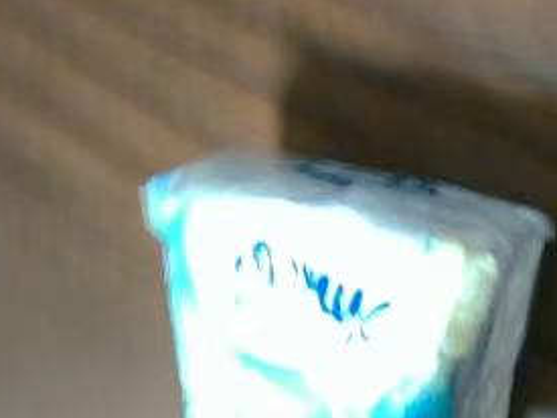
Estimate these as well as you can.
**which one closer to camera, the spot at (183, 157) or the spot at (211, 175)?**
the spot at (211, 175)

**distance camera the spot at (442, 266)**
0.073 m

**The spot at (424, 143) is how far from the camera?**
0.097 m

